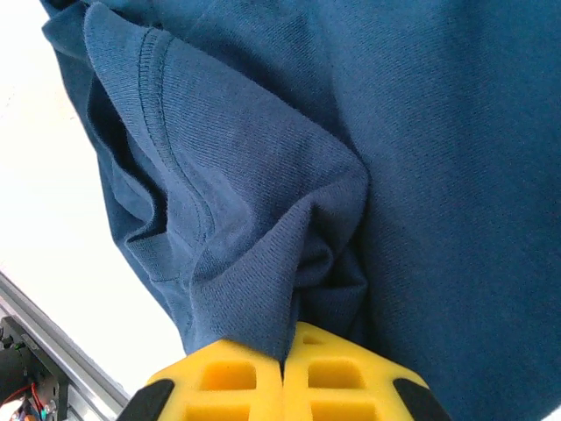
[INFO] point (521, 241)/point (131, 301) closer to camera: point (521, 241)
[INFO] point (51, 58)/point (470, 14) closer to camera: point (470, 14)
[INFO] d(point (51, 58), point (131, 301)): 27.8 centimetres
